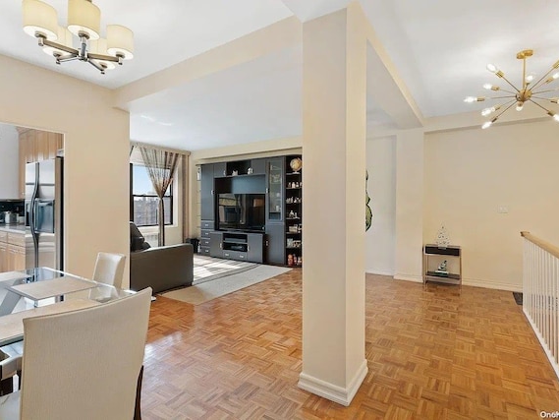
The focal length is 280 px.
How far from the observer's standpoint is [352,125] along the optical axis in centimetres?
188

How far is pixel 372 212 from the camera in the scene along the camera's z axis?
5334mm

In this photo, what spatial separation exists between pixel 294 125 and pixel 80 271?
152 inches

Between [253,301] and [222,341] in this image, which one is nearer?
[222,341]

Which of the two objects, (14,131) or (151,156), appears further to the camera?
(151,156)

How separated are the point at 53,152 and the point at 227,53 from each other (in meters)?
2.69

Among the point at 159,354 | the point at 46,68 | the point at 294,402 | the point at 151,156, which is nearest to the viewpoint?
the point at 294,402

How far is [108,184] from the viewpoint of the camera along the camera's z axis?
3.52 meters

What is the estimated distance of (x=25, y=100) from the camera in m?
2.85

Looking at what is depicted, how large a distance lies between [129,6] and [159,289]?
3.29 m

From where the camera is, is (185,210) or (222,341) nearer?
(222,341)

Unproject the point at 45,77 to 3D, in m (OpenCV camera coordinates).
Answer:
(-2.45, -1.39, 2.98)

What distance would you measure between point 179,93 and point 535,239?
402 cm

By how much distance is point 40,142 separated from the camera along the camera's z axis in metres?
4.11

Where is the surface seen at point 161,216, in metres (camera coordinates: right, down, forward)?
(-2.86, 0.17, 6.88)

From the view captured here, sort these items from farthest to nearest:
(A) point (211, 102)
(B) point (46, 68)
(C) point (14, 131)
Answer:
(C) point (14, 131), (A) point (211, 102), (B) point (46, 68)

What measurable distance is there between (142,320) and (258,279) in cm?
376

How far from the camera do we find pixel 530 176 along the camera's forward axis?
413cm

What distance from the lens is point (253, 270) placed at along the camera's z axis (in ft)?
17.9

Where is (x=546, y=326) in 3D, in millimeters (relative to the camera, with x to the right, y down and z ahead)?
(2413, 1047, 2541)

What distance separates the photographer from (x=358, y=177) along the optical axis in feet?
6.59

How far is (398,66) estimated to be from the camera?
2870mm

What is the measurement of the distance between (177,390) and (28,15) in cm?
243
